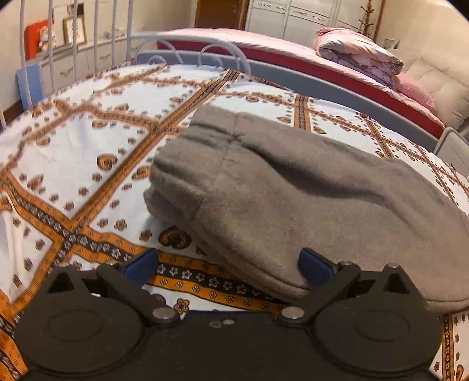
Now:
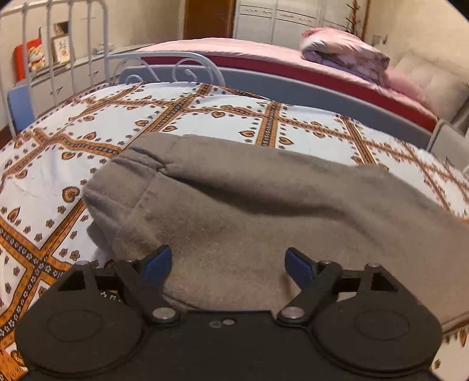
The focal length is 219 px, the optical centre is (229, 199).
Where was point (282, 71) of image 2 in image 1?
[299, 66]
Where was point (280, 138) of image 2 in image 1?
[314, 127]
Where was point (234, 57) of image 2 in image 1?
[252, 49]
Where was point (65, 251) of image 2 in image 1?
[105, 221]
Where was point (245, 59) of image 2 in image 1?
[263, 51]
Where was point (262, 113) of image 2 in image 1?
[293, 103]
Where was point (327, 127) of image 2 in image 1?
[351, 123]
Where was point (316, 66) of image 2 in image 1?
[332, 65]
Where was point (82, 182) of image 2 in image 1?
[119, 150]
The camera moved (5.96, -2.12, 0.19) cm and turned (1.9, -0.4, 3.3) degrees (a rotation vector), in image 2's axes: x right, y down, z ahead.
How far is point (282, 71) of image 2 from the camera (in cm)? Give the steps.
Same point in image 1: (299, 66)
Lens distortion: too large to triangulate
Depth by eye ≈ 95.6 cm
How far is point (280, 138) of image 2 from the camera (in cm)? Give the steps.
Same point in image 1: (314, 127)
Lens distortion: too large to triangulate
Depth by eye ≈ 35.6 cm
